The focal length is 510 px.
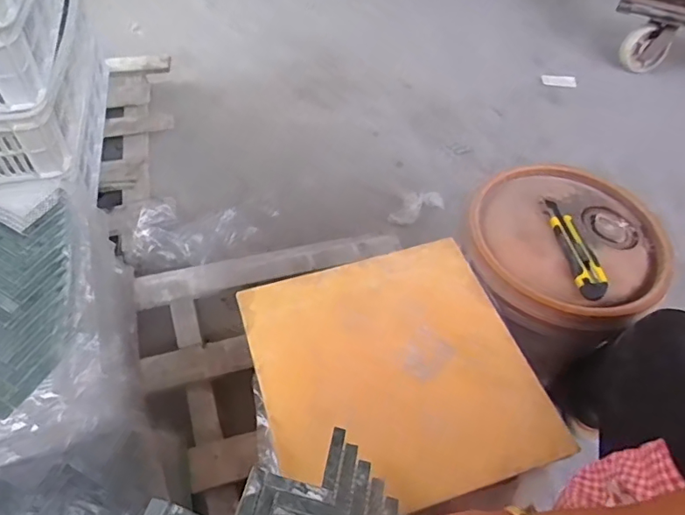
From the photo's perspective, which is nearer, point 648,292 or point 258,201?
point 648,292

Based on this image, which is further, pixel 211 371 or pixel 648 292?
pixel 211 371

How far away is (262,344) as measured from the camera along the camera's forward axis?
2.127 feet

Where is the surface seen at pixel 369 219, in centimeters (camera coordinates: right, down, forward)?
(6.2, -8.9, 119.6)

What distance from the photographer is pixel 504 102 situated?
1679mm

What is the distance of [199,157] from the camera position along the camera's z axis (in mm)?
1236

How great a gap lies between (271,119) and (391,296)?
88.5cm

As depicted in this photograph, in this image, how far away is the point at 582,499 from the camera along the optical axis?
0.526 metres

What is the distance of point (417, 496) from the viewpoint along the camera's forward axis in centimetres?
56.2

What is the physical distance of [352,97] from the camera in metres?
1.521

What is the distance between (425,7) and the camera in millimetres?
1862

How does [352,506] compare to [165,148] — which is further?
[165,148]

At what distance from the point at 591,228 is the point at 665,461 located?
0.421 meters

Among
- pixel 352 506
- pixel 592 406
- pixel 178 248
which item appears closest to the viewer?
pixel 352 506

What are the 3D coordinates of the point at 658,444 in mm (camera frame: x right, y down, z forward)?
(264, 156, 447)

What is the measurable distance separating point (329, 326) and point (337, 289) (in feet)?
0.209

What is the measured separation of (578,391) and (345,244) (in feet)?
1.624

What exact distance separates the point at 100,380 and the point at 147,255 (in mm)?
500

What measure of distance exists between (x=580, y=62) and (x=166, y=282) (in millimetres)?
1559

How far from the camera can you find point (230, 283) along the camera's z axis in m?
0.982

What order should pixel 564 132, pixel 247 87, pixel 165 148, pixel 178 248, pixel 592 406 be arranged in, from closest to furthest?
pixel 592 406 < pixel 178 248 < pixel 165 148 < pixel 247 87 < pixel 564 132

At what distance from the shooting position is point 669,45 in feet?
5.236

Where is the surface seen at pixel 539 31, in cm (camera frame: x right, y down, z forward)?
(71.4, -82.3, 187.3)
